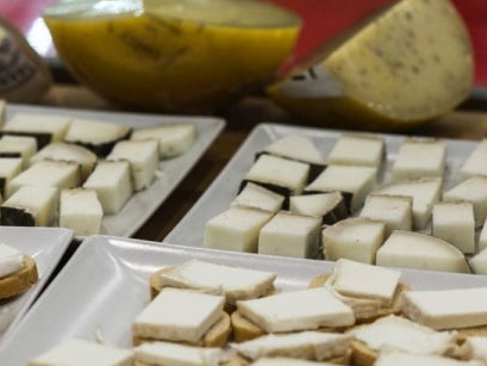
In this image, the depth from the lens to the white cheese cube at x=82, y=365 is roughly 102 cm.
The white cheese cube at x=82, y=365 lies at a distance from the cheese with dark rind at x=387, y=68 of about 43 cm.
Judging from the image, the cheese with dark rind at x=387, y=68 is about 13 cm long.
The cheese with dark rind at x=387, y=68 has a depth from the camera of 137 cm.
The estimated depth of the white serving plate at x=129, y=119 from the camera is 139 cm.
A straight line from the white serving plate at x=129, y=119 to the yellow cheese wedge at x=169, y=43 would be 6 cm long.
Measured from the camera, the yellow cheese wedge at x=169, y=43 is 137 cm away.
